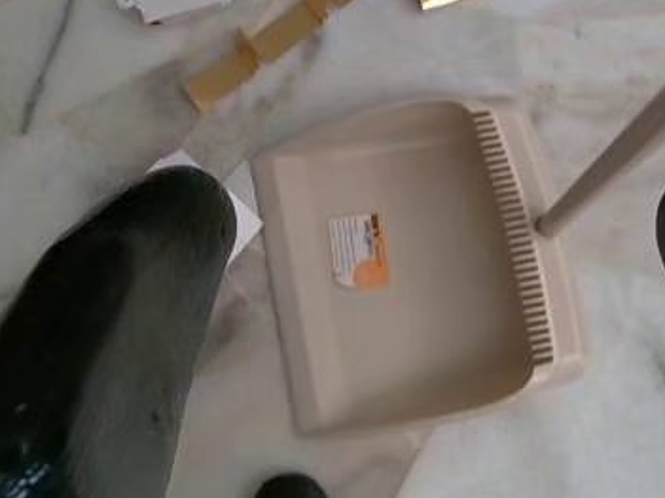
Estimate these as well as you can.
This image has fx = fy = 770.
Estimate the distance between the camera and pixel (268, 260). Use a full sentence.
Answer:
Pixel (268, 260) lies at roughly 0.652 metres from the camera.
Estimate the distance between the camera and pixel (482, 141). Use a full sentence.
Answer:
Pixel (482, 141) lies at roughly 0.589 metres from the camera.
Estimate the distance between the camera and pixel (516, 150). Use a full sentence.
Answer:
Pixel (516, 150) lies at roughly 0.591 metres from the camera.
Estimate the distance between the camera and pixel (211, 442). Use a full sentence.
Answer:
Pixel (211, 442) lies at roughly 0.640 metres from the camera.
Estimate the distance between the camera and pixel (207, 445). Use a full sentence.
Answer:
Pixel (207, 445) lies at roughly 0.640 metres from the camera.
Estimate the distance between the camera and pixel (548, 319). Use a full sentence.
Answer:
Pixel (548, 319) lies at roughly 0.560 metres from the camera.
